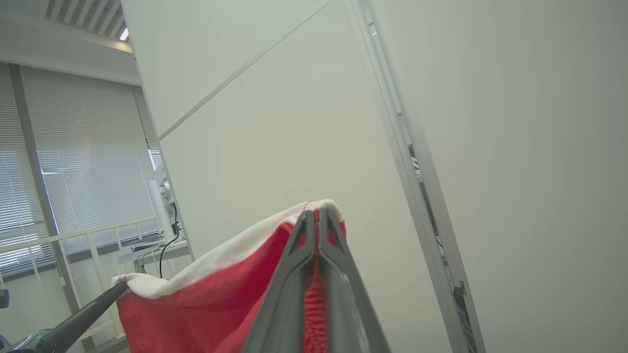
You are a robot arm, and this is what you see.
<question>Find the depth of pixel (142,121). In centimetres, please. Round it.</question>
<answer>222 centimetres.</answer>
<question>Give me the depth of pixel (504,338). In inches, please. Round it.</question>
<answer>20 inches.</answer>
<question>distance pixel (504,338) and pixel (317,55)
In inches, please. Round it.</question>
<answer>31 inches.</answer>
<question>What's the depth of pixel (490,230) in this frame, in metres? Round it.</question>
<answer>0.50 metres.</answer>
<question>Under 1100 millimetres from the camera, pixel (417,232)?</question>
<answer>Yes.</answer>
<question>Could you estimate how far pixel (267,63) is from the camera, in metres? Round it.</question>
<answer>0.73 metres.</answer>
